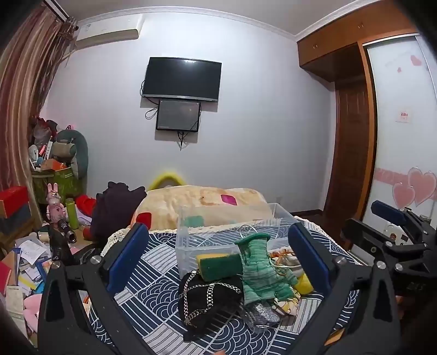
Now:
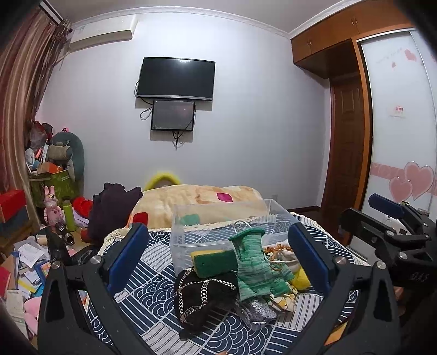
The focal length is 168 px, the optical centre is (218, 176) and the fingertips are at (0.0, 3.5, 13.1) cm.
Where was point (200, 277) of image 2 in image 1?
[205, 280]
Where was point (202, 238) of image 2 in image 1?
[206, 241]
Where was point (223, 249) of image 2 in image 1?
[228, 252]
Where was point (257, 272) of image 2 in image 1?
[262, 276]
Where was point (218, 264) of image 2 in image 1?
[223, 267]
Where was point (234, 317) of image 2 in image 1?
[237, 320]
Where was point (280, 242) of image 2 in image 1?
[285, 247]
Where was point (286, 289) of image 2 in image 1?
[289, 293]
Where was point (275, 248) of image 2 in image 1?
[280, 252]
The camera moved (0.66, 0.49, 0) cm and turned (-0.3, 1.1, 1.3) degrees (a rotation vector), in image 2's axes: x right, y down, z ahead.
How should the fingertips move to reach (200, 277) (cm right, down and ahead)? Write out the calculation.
Match in image 1: (205, 280)
Lens distortion: too large to triangulate
Depth by eye ≈ 21.0 cm
Right of the camera ≈ -2.6 cm
Down from the camera ≈ 14.5 cm
Offset = (right, down, depth) - fingertips = (-2.6, 14.5, 21.0) - (0.0, 3.5, 13.1) = (-2.6, 11.0, 7.9) cm
Between the fingers? no
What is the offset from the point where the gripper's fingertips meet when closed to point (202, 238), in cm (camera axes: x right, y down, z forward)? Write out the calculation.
Match in image 1: (206, 241)
Lens distortion: small
With the camera's turn undone = (206, 241) rotated by (0.3, -1.1, -1.3) degrees = (204, 240)
Disparity in x = 204 - 202 = 2 px, too small to triangulate
Depth by eye ≈ 37.2 cm
Right of the camera ≈ -3.9 cm
Down from the camera ≈ 14.5 cm
Offset = (right, down, depth) - fingertips = (-3.9, 14.5, 37.2) - (0.0, 3.5, 13.1) = (-3.9, 11.0, 24.1) cm
Between the fingers? no
